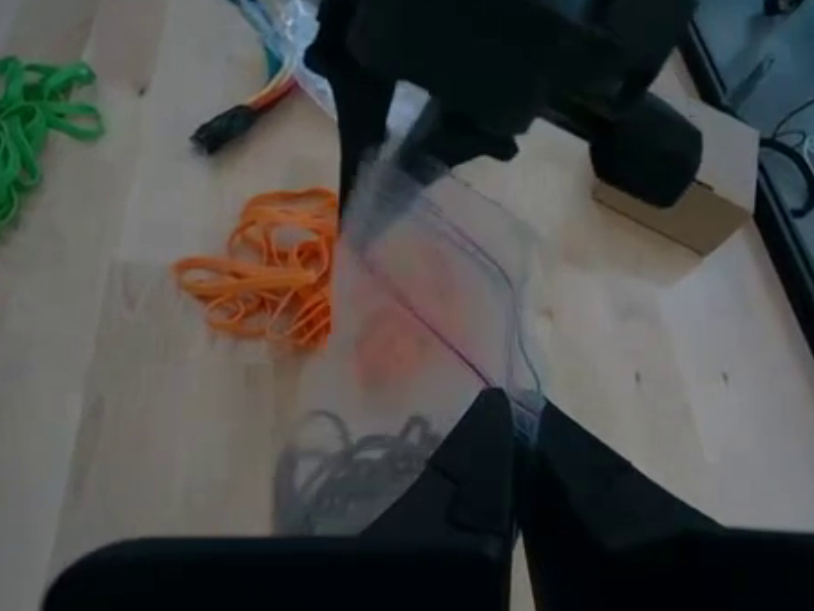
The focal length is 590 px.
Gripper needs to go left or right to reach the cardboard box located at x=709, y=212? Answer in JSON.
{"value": "right"}

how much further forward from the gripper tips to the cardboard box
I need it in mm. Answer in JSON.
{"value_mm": 325}

